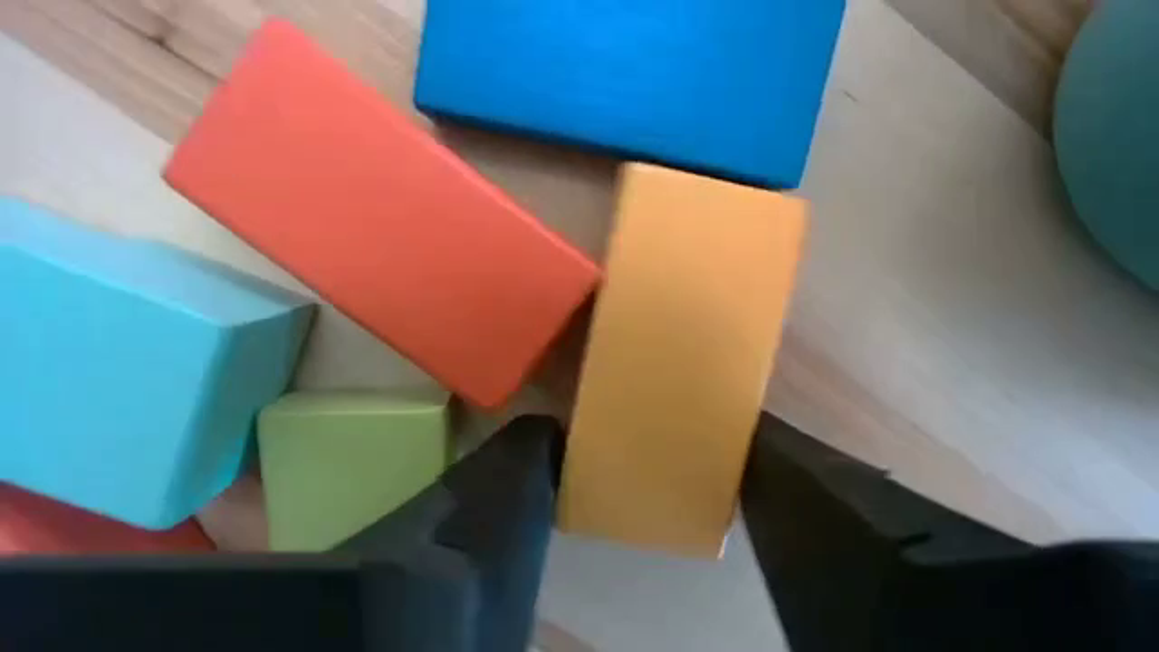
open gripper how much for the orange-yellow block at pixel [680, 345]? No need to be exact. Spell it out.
Three centimetres

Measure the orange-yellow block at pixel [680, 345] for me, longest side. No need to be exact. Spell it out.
Six centimetres

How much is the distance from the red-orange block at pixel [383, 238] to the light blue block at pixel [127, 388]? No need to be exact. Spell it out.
Four centimetres

